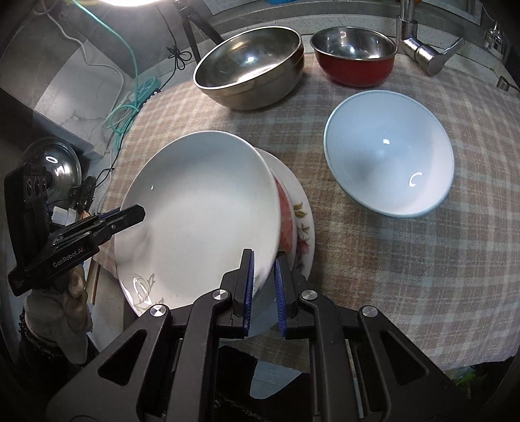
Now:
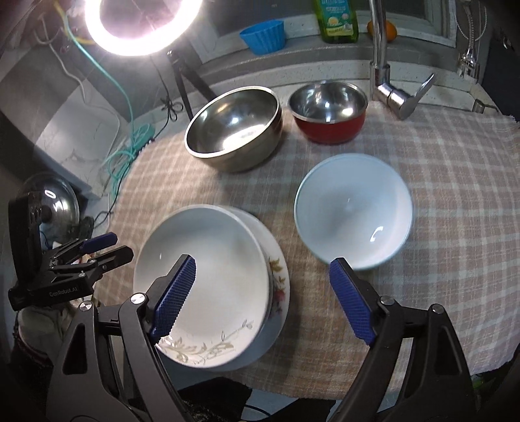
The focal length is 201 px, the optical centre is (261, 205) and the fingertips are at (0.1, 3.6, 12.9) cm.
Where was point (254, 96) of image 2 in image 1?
[272, 35]
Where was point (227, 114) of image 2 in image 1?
[241, 52]
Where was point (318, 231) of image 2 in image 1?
[352, 171]
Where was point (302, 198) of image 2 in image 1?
[332, 130]
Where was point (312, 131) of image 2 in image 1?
[337, 69]
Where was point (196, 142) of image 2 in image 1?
[206, 80]
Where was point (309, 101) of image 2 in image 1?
[333, 44]
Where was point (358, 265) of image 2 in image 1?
[395, 212]
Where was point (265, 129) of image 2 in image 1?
[284, 61]
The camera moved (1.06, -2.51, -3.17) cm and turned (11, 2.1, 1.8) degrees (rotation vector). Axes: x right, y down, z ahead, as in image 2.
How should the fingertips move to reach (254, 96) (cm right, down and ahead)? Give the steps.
In image 1: (272, 35)
Lens distortion: too large to triangulate
Depth by eye ≈ 27.3 cm
Right of the camera ≈ -0.9 cm
Down from the camera ≈ -16.5 cm
Offset = (right, down, depth) - fingertips = (-0.9, -16.5, 27.3) - (0.1, 3.6, 12.9) = (-1.0, -20.1, 14.4) cm
Between the fingers? no
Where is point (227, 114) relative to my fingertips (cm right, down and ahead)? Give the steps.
In image 1: (241, 52)
Lens distortion: too large to triangulate
Depth by eye ≈ 29.9 cm
Right of the camera ≈ -5.5 cm
Down from the camera ≈ -14.8 cm
Offset = (right, down, depth) - fingertips = (-5.5, -14.8, 29.9) - (0.1, 3.6, 12.9) = (-5.6, -18.4, 17.0) cm
Between the fingers? no
